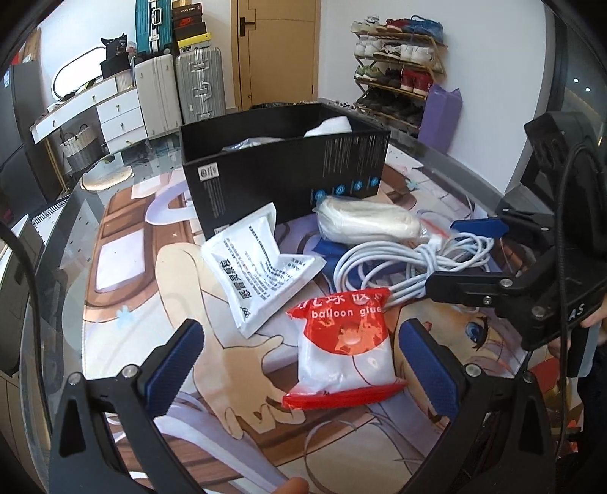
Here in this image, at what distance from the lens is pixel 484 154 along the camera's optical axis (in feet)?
3.418

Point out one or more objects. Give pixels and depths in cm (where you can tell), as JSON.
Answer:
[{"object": "coiled white cable", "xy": [401, 258]}, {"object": "shoe rack", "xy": [398, 72], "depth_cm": 115.2}, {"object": "purple bag", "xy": [442, 118], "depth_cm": 100.6}, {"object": "white printed pouch", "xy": [258, 266], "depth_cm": 15.3}, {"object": "open black box", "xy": [288, 175], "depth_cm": 16.6}]

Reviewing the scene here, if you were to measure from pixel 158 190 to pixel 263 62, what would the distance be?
2302mm

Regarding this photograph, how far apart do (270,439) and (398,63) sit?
1757 mm

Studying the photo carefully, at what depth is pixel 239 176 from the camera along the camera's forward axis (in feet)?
0.482

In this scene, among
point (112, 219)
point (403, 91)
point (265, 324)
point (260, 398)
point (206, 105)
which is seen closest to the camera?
point (260, 398)

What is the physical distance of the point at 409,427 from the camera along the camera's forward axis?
9.0 cm

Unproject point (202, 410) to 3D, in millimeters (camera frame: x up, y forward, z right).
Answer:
(-85, 95, -54)

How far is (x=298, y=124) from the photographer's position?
252mm

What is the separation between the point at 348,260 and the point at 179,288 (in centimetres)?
11.8

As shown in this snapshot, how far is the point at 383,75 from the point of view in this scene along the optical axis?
1.244m

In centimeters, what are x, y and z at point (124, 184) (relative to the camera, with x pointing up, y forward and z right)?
(43.1, 112.3, -113.2)

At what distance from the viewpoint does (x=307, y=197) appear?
7.49 inches

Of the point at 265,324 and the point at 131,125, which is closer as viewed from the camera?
the point at 265,324

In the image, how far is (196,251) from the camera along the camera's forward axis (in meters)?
0.172

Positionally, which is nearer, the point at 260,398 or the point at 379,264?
the point at 260,398

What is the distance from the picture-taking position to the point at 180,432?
84mm

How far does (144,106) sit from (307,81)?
67.06 inches
